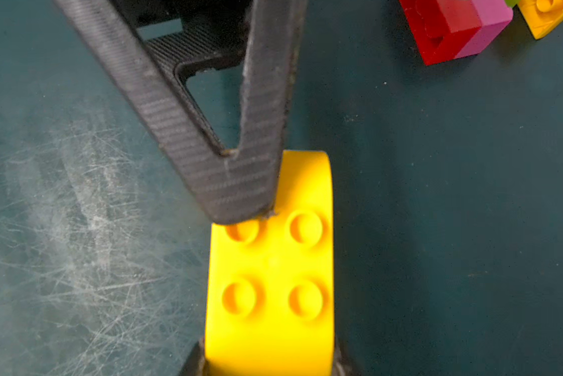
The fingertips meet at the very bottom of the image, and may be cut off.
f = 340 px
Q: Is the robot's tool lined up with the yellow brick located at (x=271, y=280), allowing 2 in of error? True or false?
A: true
